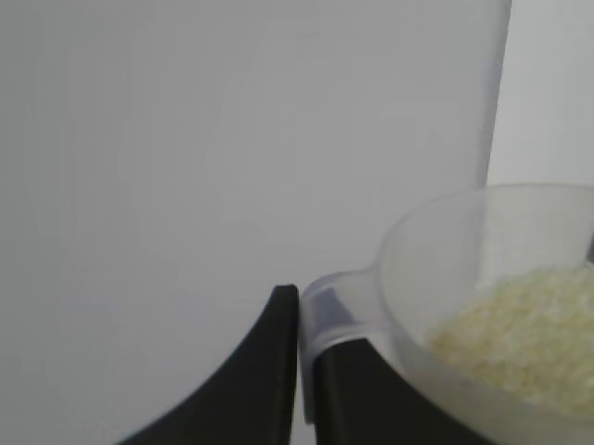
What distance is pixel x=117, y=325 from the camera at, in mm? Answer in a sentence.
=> That's 501 mm.
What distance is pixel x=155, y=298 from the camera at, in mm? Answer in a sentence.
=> That's 504 mm.
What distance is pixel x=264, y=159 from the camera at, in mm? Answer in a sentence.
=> That's 494 mm.
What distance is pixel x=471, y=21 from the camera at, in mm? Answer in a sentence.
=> That's 524 mm.
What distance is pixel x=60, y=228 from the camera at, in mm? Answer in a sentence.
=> That's 477 mm.
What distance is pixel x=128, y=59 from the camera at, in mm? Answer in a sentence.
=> That's 465 mm.
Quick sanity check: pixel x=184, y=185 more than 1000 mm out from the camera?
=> No
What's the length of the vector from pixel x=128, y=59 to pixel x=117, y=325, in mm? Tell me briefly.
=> Roughly 269 mm in a straight line.
